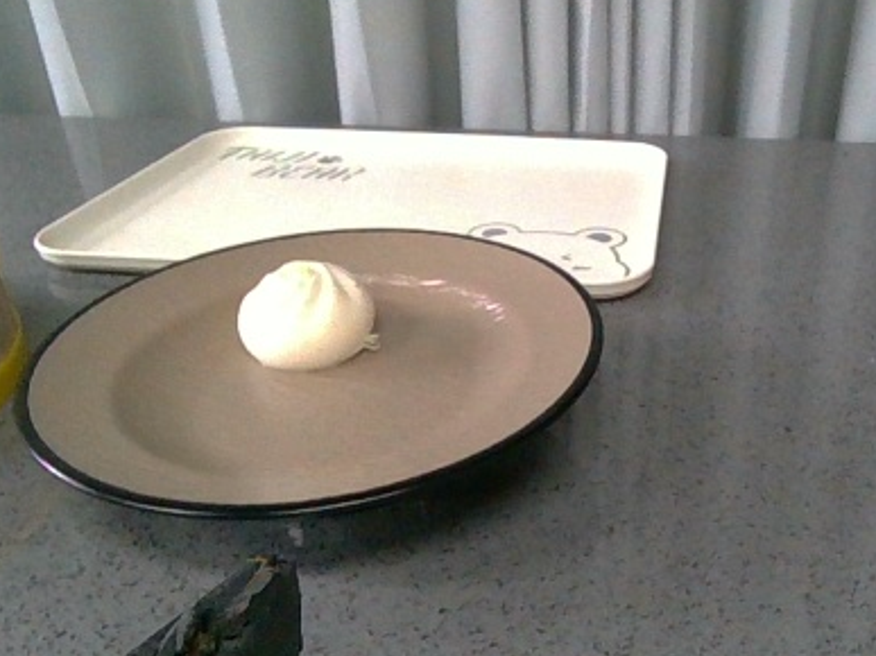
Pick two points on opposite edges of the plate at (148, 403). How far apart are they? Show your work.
True span ≈ 21.4 cm
Edge pixels: (20, 396), (599, 350)
Apparent span = √((599 − 20)² + (396 − 350)²) = 581 px
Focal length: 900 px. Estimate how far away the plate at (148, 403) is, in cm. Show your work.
Distance from the camera = focal length × true span / apparent span = 900 × 21.4 / 581 = 33.1 cm
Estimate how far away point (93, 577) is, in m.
0.314
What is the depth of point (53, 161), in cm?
73.0
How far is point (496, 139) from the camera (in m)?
0.737
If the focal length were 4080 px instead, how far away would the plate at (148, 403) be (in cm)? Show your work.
Distance from the camera = focal length × true span / apparent span = 4080 × 21.4 / 581 = 150.3 cm
